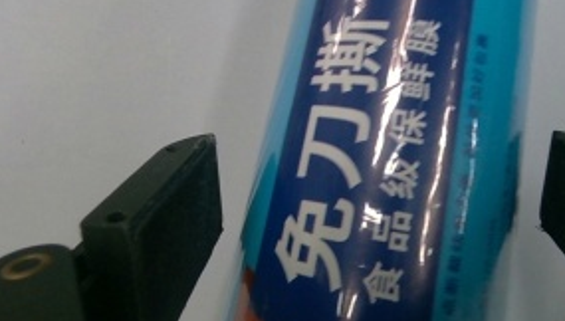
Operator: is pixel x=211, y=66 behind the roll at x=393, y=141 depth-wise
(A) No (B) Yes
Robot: B
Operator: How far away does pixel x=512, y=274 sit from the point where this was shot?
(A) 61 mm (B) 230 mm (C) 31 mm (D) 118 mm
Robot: D
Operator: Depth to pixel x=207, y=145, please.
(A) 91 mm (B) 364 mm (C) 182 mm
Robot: A
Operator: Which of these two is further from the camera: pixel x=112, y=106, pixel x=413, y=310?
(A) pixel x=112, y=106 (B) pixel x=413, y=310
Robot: A
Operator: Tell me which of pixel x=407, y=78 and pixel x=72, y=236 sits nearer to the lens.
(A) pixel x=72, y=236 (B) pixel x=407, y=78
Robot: B
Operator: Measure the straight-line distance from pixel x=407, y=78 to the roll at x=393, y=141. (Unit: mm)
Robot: 12 mm
